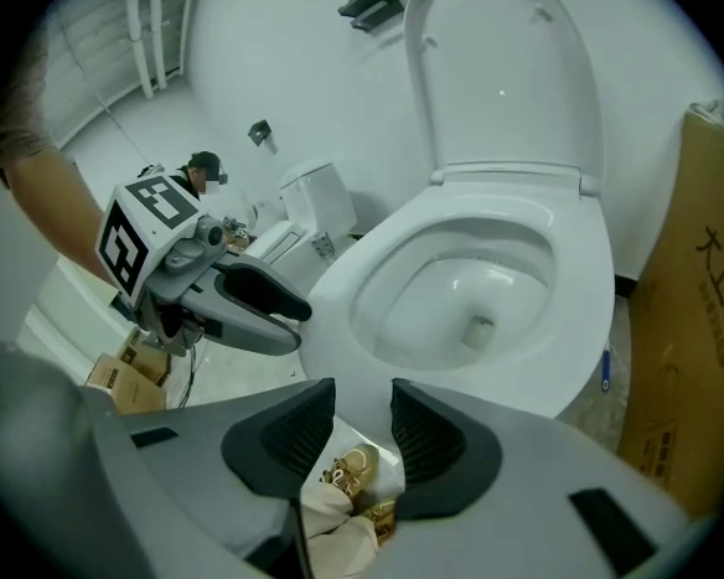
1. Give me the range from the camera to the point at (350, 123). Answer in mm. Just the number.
685
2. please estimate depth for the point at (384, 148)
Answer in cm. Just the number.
69.0
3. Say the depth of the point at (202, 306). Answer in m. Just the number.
0.106
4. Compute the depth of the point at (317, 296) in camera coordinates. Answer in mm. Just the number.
209
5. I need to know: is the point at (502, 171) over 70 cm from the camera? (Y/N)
N
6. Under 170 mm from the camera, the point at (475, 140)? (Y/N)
N
